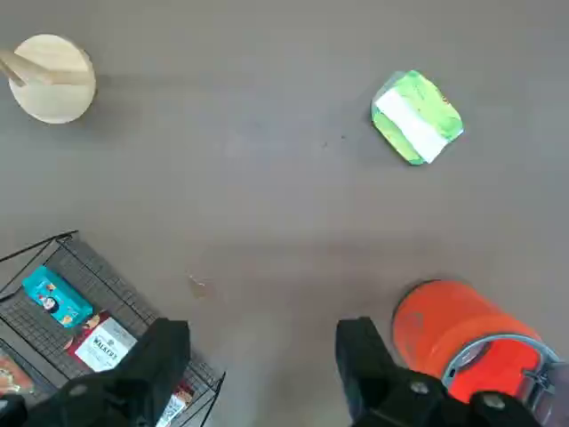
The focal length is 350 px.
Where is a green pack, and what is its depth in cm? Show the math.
Pixel: (413, 116)
Endpoints: (384, 84), (443, 147)
Size in pixels = √((443 − 384)² + (147 − 84)²) = 86 px
Actual size ≈ 14.1 cm
Depth = focal length × actual size ÷ size in pixels = 350 × 14.1 ÷ 86 = 57.4 cm
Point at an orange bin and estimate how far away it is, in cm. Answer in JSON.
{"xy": [453, 337], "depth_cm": 46.7}
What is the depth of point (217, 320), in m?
0.66
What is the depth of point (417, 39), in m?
0.59
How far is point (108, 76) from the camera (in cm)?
60.6
